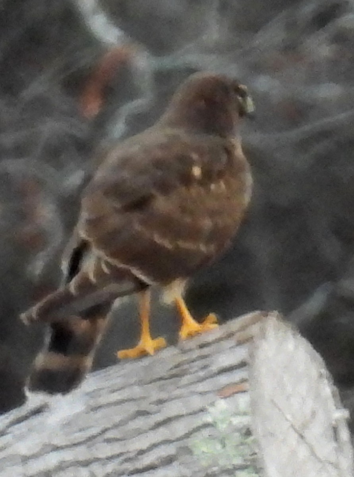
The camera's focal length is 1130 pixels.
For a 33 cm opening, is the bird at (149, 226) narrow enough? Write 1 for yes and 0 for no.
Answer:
1
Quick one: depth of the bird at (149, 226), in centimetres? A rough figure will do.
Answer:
~120 cm
